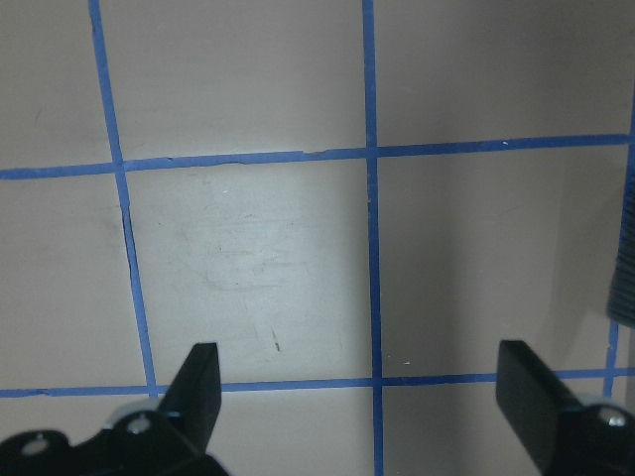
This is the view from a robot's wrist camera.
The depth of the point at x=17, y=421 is 50.6 cm.
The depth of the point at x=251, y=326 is 47.4 cm.
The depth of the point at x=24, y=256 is 46.1 cm.
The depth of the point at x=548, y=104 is 41.9 cm.
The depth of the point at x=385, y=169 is 43.5 cm.
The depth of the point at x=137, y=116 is 42.8 cm.
